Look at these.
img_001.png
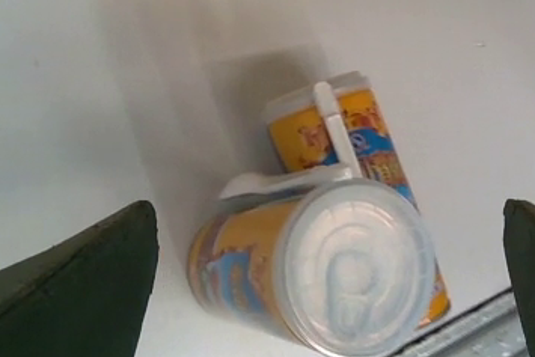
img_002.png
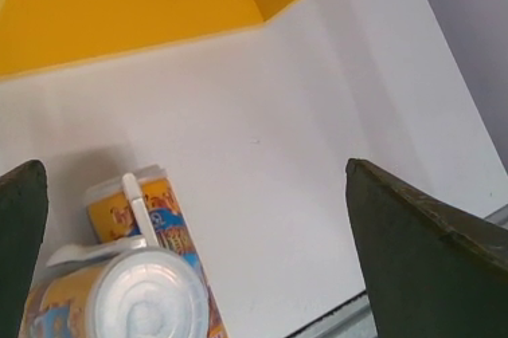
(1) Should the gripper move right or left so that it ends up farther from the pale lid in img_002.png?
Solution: right
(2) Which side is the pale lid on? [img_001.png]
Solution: right
